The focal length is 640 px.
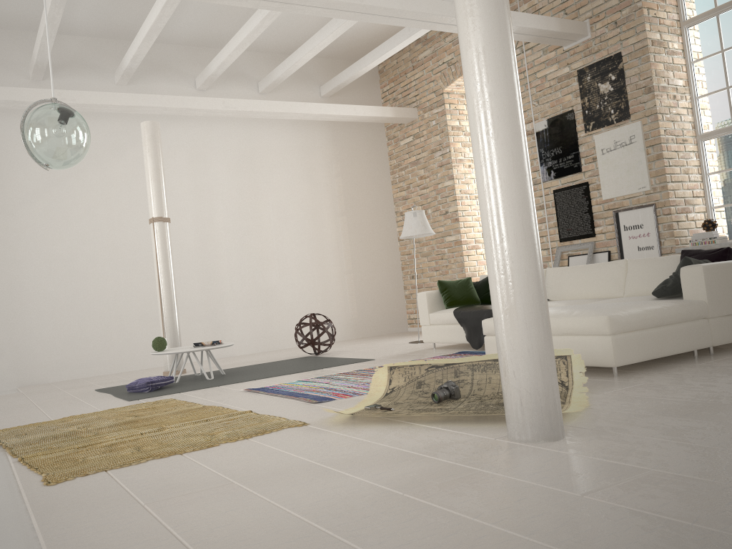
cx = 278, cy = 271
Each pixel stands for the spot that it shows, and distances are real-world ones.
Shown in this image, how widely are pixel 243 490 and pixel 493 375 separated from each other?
223 centimetres

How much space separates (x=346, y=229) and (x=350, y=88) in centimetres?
249

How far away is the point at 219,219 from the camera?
9.71m

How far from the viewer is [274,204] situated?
1015 centimetres

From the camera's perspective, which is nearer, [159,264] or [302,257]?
[159,264]

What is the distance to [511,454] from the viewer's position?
262 cm

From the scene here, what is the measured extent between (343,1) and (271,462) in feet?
15.4

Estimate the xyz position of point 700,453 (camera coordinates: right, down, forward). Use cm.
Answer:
(157, 68, 236)

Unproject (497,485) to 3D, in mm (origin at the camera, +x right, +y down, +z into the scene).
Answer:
(771, 755, 2244)

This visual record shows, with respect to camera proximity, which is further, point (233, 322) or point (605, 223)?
point (233, 322)

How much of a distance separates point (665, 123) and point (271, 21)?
15.1 ft

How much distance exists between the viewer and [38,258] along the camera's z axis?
8.50 m

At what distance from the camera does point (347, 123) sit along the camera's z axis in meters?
10.9

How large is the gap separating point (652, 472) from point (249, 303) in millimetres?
7785

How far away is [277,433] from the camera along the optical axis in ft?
11.6

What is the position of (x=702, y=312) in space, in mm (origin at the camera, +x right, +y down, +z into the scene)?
(3036, 292, 4562)

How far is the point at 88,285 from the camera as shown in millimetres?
8761

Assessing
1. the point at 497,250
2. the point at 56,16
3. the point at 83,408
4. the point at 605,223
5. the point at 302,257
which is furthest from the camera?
the point at 302,257

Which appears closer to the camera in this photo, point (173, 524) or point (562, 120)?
point (173, 524)

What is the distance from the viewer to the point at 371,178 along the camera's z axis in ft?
36.2

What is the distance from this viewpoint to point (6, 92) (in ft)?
25.1

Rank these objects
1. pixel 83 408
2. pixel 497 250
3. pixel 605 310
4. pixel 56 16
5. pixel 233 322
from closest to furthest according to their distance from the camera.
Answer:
pixel 497 250 < pixel 605 310 < pixel 83 408 < pixel 56 16 < pixel 233 322

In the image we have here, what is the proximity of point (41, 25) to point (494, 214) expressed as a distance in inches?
252
